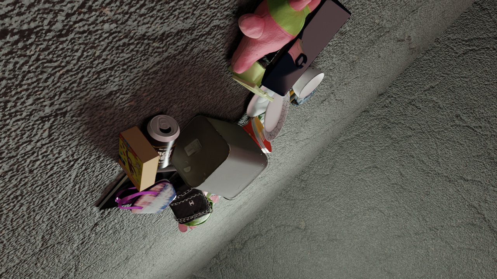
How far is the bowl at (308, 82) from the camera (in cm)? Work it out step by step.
Opposite edges: (319, 69), (296, 95)
Real size ≈ 11.8 cm
Apparent size = sqrt((319 - 296)^2 + (95 - 69)^2) = 35 px
Focal length ≈ 360 px
Depth = focal length * real size / apparent size = 360 * 11.8 / 35 = 121.4 cm
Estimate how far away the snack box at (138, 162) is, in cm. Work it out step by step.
Opposite edges: (120, 132), (154, 182)
Real size ≈ 13.5 cm
Apparent size = sqrt((154 - 120)^2 + (182 - 132)^2) = 60 px
Depth = focal length * real size / apparent size = 360 * 13.5 / 60 = 81.0 cm
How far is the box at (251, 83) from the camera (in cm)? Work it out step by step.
Opposite edges: (228, 68), (273, 99)
Real size ≈ 13.9 cm
Apparent size = sqrt((273 - 228)^2 + (99 - 68)^2) = 55 px
Depth = focal length * real size / apparent size = 360 * 13.9 / 55 = 91.0 cm
